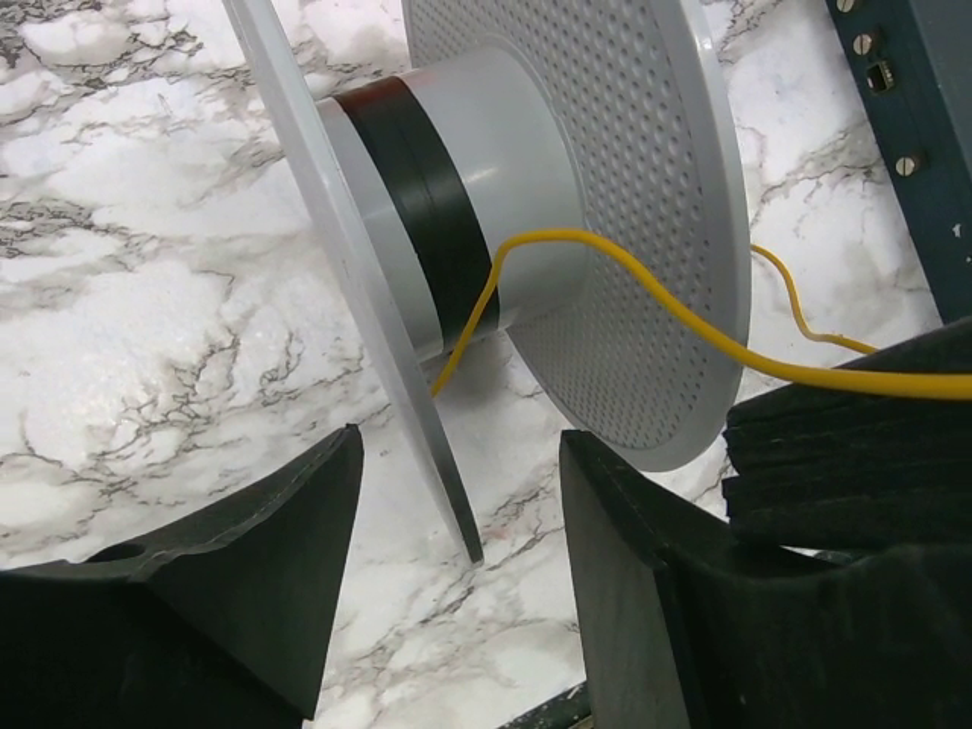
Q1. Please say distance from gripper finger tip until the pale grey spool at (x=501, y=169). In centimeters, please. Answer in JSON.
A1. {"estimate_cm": 7.0}

